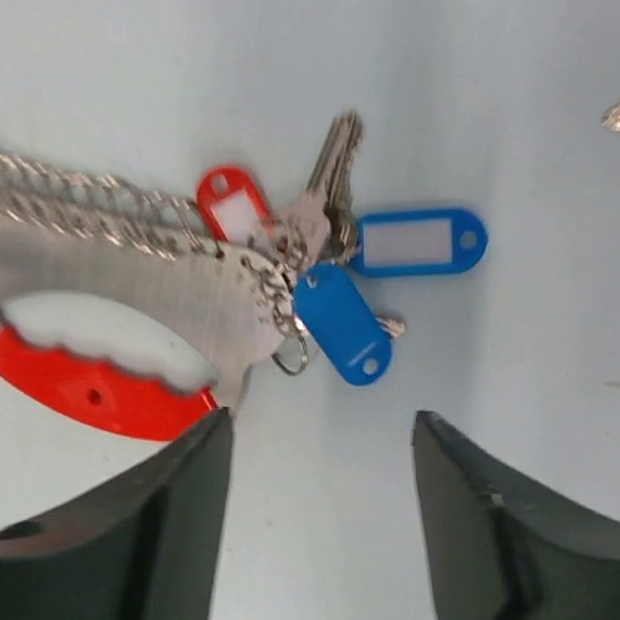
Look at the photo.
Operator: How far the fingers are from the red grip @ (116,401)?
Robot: 126 mm, roughly.
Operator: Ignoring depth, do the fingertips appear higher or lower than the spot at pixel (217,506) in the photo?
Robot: In the photo, the fingertips appear higher than the spot at pixel (217,506).
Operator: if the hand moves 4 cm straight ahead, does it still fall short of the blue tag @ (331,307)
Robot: Yes
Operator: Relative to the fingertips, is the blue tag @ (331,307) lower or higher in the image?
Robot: The blue tag @ (331,307) is higher in the image.
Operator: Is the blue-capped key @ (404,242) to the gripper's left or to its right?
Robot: I'm going with right.
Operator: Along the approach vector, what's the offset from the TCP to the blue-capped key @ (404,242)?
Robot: 79 mm in the pointing direction.
